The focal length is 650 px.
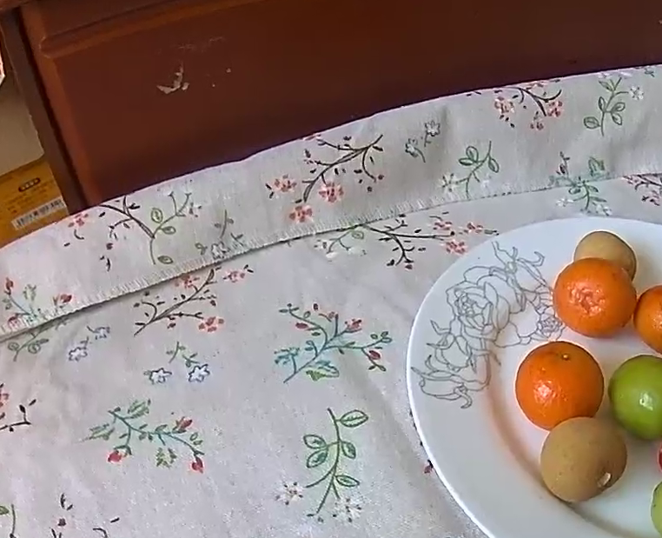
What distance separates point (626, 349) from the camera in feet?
0.814

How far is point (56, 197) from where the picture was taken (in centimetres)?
47.2

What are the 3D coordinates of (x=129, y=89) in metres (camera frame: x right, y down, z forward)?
(-0.100, -0.092, 0.303)

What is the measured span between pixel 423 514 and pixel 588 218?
0.174 meters

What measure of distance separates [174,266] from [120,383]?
6.8cm

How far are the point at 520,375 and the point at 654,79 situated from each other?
243 millimetres

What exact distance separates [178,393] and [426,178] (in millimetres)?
170

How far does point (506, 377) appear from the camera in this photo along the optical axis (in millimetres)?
242

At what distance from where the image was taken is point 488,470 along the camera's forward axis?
203 millimetres

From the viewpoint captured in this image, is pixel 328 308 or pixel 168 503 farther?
pixel 328 308

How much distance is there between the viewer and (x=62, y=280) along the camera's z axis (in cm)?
30.3

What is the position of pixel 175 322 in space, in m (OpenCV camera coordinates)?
(-0.072, 0.023, 0.295)

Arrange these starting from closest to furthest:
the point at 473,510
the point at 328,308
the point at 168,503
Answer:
1. the point at 473,510
2. the point at 168,503
3. the point at 328,308

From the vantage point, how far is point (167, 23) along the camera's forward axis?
288 mm

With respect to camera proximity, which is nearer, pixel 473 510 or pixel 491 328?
pixel 473 510

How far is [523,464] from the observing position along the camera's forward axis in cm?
20.7

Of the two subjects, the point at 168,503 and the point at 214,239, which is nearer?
the point at 168,503

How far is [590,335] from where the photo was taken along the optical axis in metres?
0.247

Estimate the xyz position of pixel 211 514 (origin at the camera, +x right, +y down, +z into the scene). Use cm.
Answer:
(-4.4, 8.6, 21.7)

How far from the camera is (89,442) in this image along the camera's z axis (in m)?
0.244

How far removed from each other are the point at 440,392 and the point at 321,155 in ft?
0.467

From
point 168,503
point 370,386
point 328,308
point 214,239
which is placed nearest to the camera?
point 168,503

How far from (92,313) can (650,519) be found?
0.862ft
